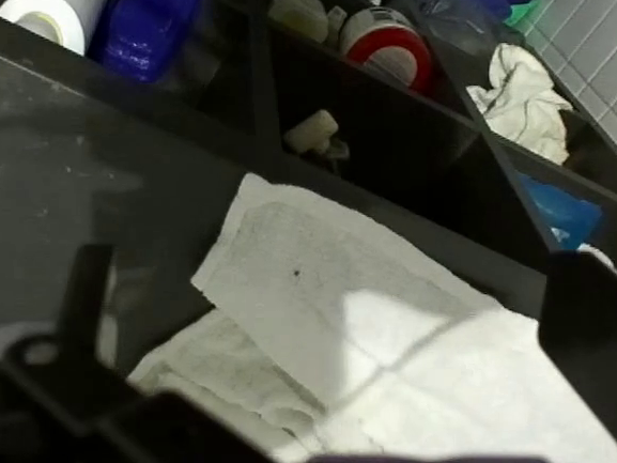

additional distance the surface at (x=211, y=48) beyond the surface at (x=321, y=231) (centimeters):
24
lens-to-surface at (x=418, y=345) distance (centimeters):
52
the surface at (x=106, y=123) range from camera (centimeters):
42
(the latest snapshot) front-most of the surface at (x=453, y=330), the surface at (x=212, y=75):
surface at (x=453, y=330)
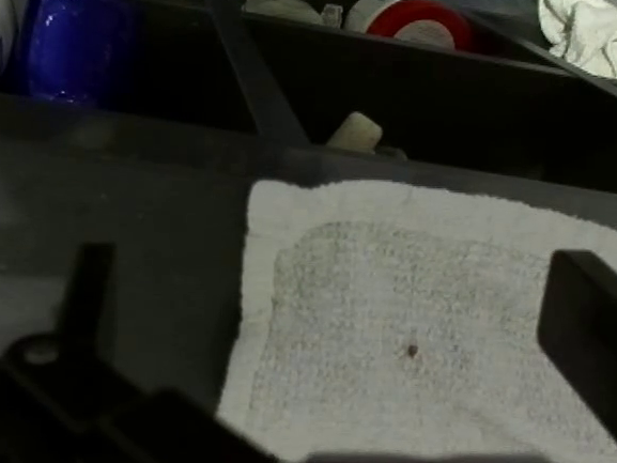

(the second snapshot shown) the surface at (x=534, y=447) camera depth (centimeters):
28
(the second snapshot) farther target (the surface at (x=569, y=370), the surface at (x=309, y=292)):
surface at (x=309, y=292)
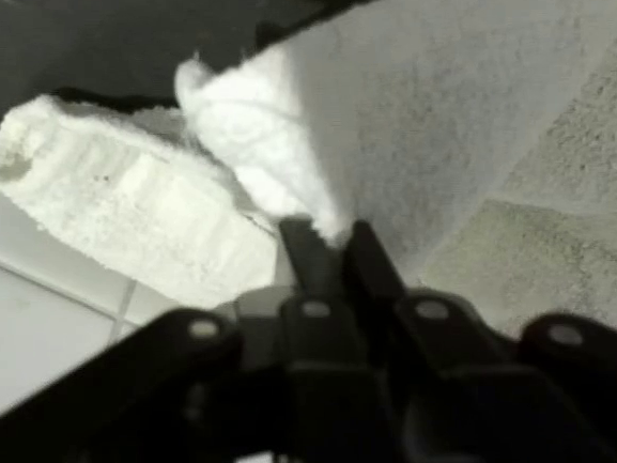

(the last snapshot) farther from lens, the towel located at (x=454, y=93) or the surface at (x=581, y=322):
towel located at (x=454, y=93)
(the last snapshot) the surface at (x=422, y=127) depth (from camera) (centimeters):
17
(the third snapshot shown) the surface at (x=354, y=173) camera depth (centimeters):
17
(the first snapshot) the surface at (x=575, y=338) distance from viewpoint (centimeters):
16
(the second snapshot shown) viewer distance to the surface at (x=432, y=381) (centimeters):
26
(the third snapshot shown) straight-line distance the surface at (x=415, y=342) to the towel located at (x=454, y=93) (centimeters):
7
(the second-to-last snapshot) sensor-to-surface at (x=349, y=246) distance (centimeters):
24
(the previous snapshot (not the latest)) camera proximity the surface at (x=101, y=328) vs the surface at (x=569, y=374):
surface at (x=101, y=328)
